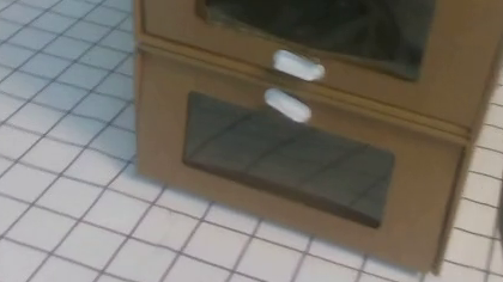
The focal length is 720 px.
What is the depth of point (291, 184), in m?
0.599
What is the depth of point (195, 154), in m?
0.626
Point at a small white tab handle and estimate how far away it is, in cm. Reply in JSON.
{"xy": [279, 100], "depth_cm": 55.7}
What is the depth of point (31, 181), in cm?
65.8
